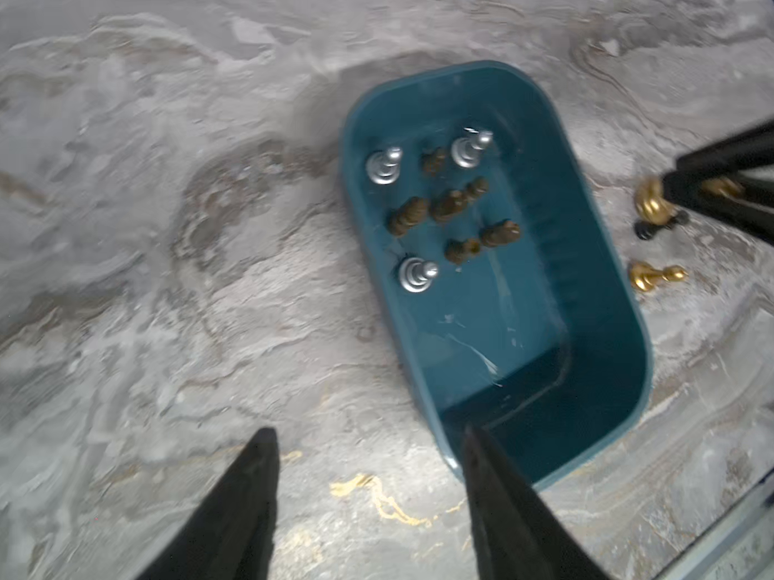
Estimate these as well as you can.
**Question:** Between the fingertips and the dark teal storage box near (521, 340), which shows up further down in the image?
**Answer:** The fingertips

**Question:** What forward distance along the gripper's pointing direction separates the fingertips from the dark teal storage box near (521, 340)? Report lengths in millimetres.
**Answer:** ~164 mm

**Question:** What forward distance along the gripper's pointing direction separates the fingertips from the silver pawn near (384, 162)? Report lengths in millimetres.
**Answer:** ~196 mm

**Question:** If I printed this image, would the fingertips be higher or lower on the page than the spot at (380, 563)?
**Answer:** Higher

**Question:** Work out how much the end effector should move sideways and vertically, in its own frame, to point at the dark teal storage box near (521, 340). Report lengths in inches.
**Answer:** Right 4.5 in and down 4.4 in

